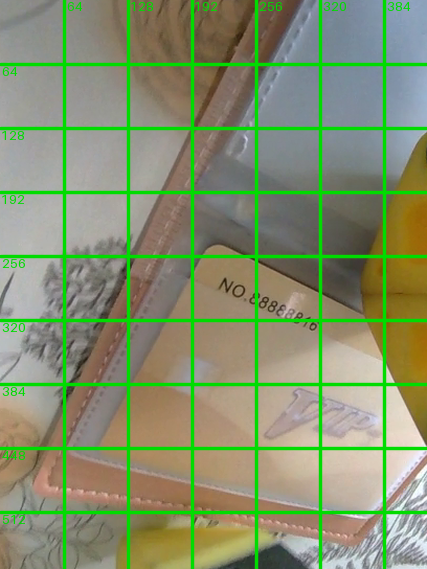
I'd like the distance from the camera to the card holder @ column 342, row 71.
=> 3.0 inches
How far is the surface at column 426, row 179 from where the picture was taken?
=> 2.5 inches
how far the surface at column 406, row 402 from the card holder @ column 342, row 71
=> 2.4 inches
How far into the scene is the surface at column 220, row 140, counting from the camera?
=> 3.1 inches
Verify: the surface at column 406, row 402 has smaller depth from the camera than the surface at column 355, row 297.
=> Yes
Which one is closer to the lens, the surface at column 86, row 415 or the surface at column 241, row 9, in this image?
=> The surface at column 241, row 9
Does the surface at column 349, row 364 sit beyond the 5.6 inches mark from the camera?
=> No
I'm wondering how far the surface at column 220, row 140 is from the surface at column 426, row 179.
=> 1.4 inches
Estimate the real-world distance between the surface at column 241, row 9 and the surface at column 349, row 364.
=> 3.1 inches
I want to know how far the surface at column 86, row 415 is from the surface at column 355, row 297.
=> 2.7 inches
